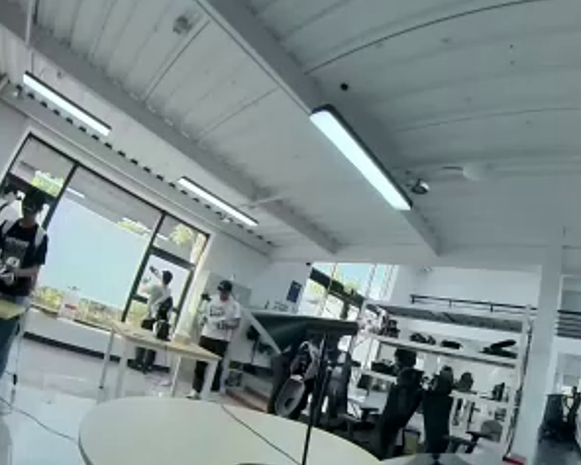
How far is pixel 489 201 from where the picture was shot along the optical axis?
196.5cm

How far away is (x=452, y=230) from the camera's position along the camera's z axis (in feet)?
8.410

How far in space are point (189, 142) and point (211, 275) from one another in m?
1.798

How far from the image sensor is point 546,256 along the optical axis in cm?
194.6

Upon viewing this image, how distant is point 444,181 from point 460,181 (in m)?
0.121

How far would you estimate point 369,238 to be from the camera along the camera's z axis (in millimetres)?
3457

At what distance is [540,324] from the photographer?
1.742 metres

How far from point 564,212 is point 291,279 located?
363.5 centimetres

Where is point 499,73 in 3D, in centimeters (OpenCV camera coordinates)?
(91.4, -85.0, 117.0)

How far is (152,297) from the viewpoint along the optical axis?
156.61 inches

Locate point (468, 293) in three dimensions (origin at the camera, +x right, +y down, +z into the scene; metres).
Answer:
(2.793, 0.918, 4.089)

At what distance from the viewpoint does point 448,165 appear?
1812 mm

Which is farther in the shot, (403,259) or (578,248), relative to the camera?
(403,259)

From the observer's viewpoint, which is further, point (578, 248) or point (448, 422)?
point (578, 248)

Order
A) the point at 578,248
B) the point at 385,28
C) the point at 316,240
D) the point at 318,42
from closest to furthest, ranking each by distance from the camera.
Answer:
the point at 385,28 < the point at 318,42 < the point at 578,248 < the point at 316,240

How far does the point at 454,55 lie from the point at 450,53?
21mm

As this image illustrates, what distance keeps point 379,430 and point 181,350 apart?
5.635ft

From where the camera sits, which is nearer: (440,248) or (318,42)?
(318,42)

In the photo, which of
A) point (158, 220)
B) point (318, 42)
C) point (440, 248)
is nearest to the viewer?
point (318, 42)

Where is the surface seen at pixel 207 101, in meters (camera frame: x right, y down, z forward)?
(-0.667, -0.991, 2.399)

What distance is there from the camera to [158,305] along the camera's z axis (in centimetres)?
391.5

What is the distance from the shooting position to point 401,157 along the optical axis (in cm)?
205.4

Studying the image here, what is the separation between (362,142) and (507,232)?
161.8cm
